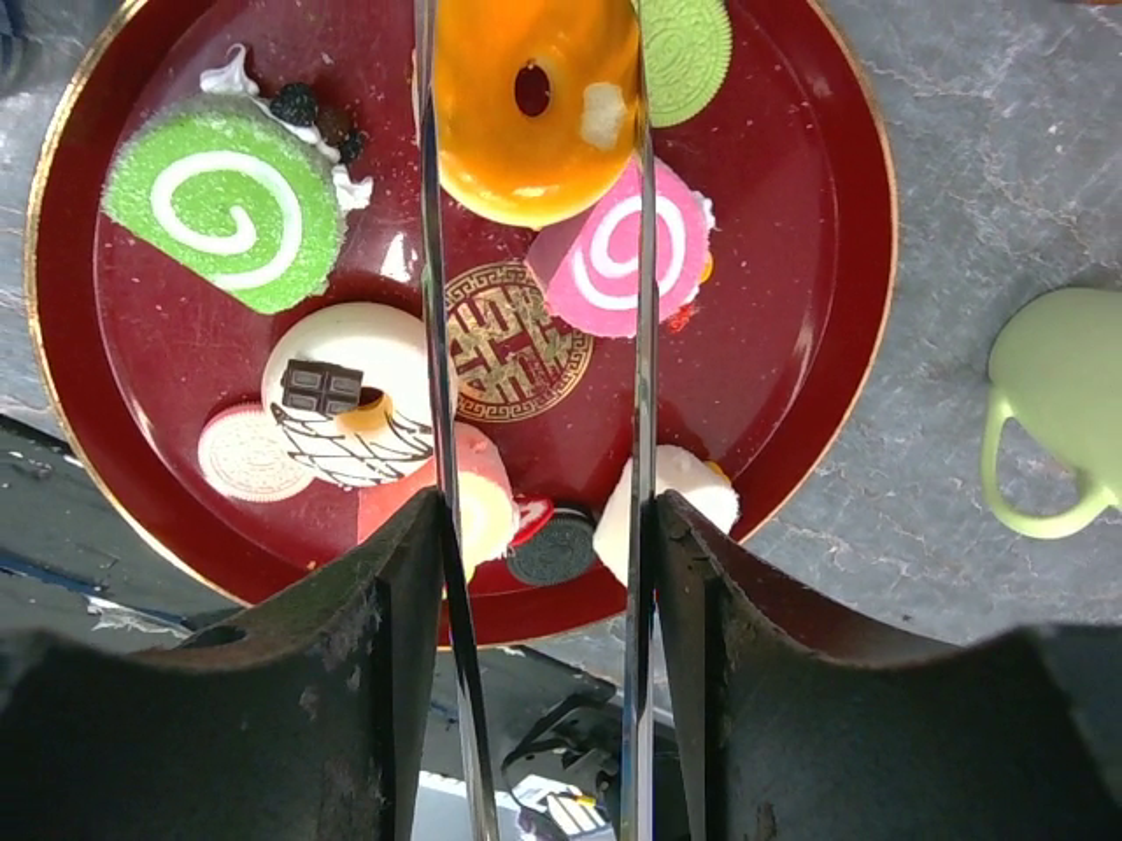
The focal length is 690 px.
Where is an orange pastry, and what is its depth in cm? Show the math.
Pixel: (528, 158)
Edges: (437, 113), (635, 113)
Size in the image = 635 - 437 = 198 px
Real size ≈ 5.3 cm
Depth = focal length × real size / size in the image = 690 × 5.3 / 198 = 18.5 cm
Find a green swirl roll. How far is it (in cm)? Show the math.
Pixel: (213, 183)
Edges: (190, 269), (279, 127)
Size in the image = √((279 - 190)² + (269 - 127)²) = 168 px
Real size ≈ 4.8 cm
Depth = focal length × real size / size in the image = 690 × 4.8 / 168 = 19.7 cm
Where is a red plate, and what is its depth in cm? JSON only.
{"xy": [146, 354], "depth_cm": 23.8}
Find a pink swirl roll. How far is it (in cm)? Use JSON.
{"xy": [582, 261], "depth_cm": 21.8}
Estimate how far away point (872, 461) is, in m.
0.361
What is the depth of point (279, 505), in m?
0.287
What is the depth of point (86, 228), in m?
0.205
